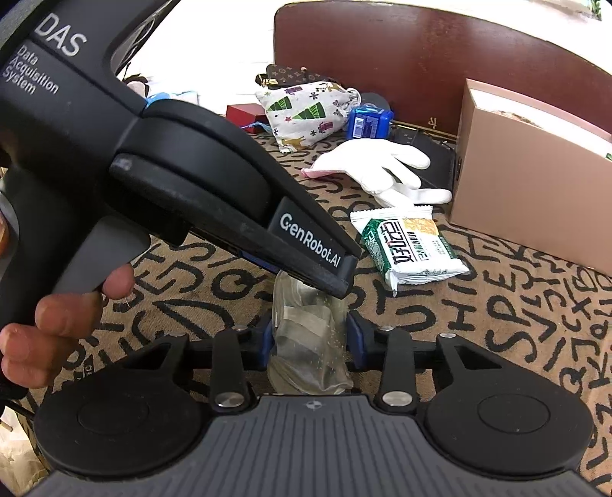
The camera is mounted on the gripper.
In terms of distance to the camera, between the point at x=318, y=191 and the point at x=294, y=59 the larger belongs to the point at x=294, y=59.
The point at x=166, y=264 lies at roughly 205 mm from the camera.
The estimated depth of the point at x=355, y=20 from the camera is 385 mm.
The point at x=433, y=306 and the point at x=526, y=241 sit about 148 mm from each other.
From where the picture was taken, the point at x=409, y=348 is about 82 mm away.
The distance of the point at x=355, y=20 from the point at x=409, y=348 is about 530 mm.
Of the point at x=433, y=306 and the point at x=526, y=241, the camera is farther from the point at x=526, y=241.
The Euclidean distance from the point at x=318, y=191 to the point at x=294, y=59 measures 366 mm.
